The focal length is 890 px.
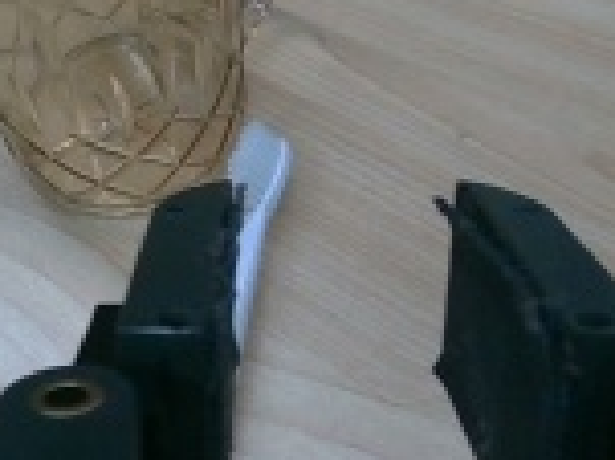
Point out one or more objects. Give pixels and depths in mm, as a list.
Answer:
- white toothbrush [262,168]: 241 mm

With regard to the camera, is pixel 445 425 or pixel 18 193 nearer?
pixel 445 425

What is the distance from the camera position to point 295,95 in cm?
26.8

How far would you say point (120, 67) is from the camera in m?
0.199

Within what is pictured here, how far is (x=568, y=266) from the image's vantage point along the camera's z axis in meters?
0.087

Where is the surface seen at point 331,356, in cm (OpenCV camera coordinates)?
(0.6, 3.2, 22.6)

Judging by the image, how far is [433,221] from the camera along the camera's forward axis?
0.804 ft

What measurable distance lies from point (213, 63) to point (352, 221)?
5.9 cm

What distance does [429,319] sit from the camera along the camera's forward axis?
0.231 metres

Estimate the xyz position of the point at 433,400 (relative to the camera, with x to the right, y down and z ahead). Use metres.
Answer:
(0.031, 0.042, 0.220)

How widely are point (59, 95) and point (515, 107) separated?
0.440ft

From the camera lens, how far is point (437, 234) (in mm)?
243

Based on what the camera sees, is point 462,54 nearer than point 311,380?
No

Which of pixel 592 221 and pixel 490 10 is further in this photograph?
pixel 490 10

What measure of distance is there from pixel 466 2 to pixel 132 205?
0.414 feet

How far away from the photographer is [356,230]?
0.800 ft

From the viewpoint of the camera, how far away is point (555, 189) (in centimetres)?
25.0

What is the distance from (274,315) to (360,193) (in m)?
0.044
